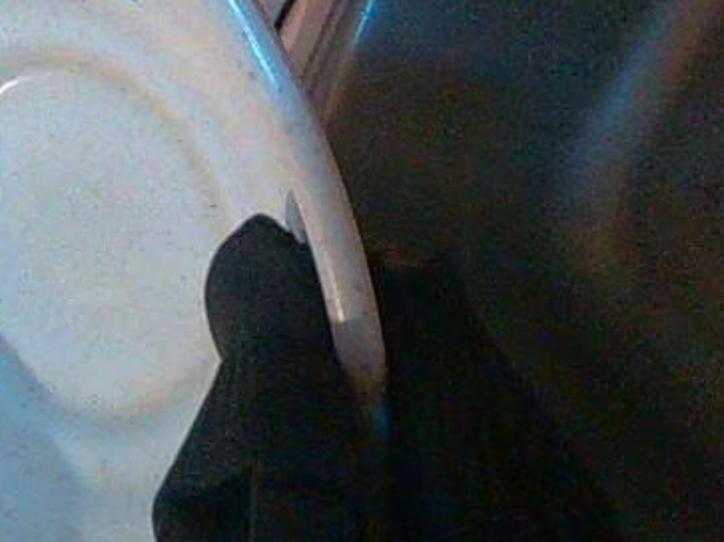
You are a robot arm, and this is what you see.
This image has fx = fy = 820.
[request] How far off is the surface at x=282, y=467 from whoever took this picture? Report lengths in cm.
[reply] I'd say 6 centimeters.
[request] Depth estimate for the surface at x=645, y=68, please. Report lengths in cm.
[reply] That's 41 centimeters.
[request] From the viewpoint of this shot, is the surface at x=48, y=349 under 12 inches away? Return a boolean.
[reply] true
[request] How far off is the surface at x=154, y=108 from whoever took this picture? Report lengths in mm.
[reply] About 120 millimeters.
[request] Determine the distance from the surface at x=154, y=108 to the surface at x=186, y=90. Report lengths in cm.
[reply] Around 1 centimeter.
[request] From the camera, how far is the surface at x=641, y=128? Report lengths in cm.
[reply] The depth is 40 centimeters.
